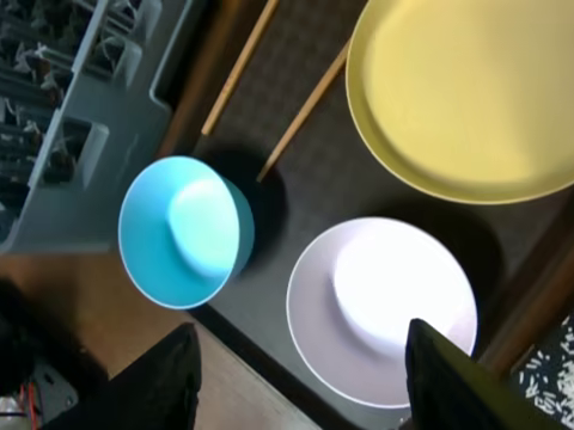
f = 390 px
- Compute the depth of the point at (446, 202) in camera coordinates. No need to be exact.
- ~269 mm
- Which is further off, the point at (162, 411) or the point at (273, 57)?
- The point at (273, 57)
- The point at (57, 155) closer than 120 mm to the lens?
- No
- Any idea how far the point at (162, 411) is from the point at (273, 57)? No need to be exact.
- ~304 mm
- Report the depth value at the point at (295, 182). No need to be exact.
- ~316 mm
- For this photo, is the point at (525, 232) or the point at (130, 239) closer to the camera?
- The point at (525, 232)
